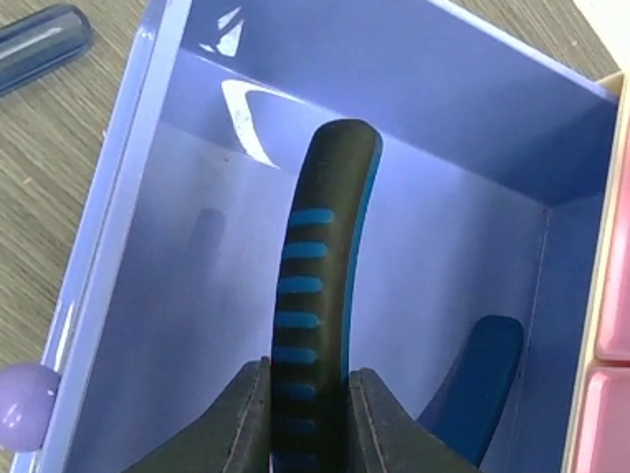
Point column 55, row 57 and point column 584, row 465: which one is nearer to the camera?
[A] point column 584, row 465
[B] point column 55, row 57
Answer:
[A]
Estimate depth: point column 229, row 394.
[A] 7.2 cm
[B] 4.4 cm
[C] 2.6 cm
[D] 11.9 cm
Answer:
[D]
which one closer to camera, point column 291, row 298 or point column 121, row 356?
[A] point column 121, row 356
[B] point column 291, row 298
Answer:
[B]
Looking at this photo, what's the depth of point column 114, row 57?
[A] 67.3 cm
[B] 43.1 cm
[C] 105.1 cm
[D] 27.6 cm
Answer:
[D]
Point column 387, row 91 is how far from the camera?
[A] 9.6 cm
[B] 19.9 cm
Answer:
[B]
